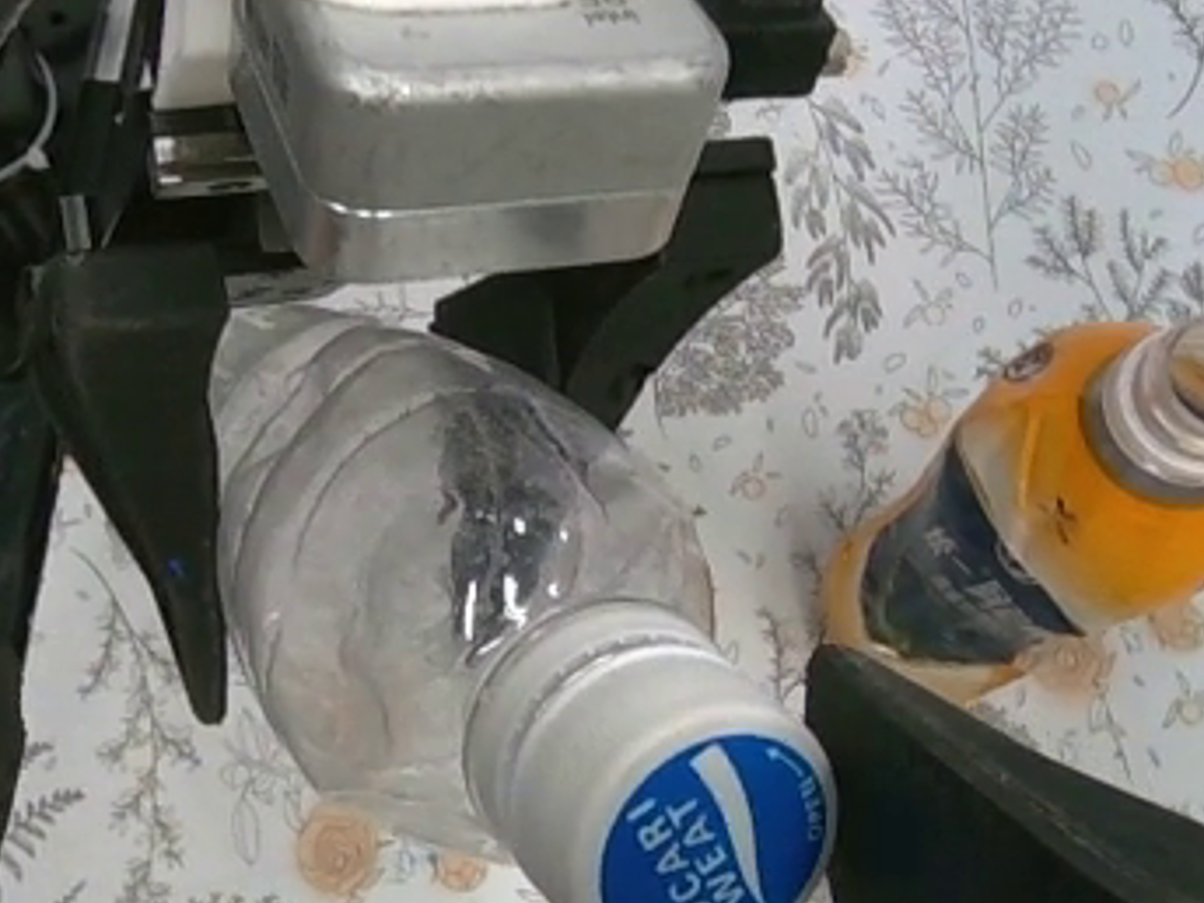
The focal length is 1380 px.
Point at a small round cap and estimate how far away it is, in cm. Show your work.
Pixel: (642, 771)
Endpoints: (542, 890), (752, 680)
Size in the image = √((752 - 542)² + (890 - 680)²) = 297 px
Physical size ≈ 2.9 cm
Distance = focal length · physical size / size in the image = 1380 · 2.9 / 297 = 13.5 cm
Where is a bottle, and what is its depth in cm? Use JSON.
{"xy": [470, 603], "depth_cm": 15.9}
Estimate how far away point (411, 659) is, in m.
0.163
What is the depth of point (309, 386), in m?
0.205
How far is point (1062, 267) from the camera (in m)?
0.495
